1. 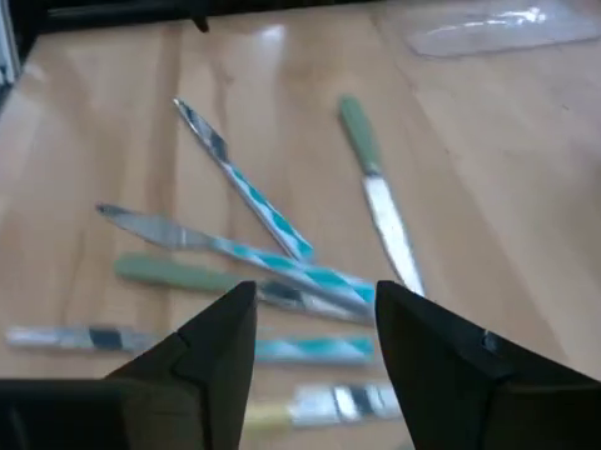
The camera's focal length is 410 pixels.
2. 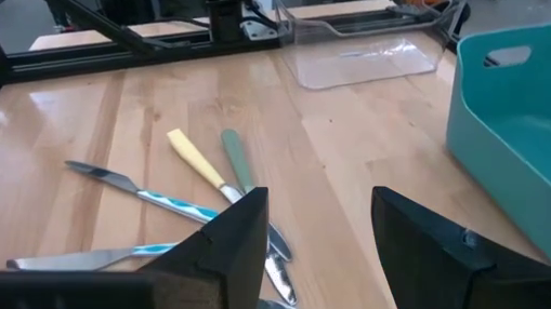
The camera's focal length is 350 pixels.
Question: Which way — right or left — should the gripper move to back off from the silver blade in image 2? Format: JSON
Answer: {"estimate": "right"}

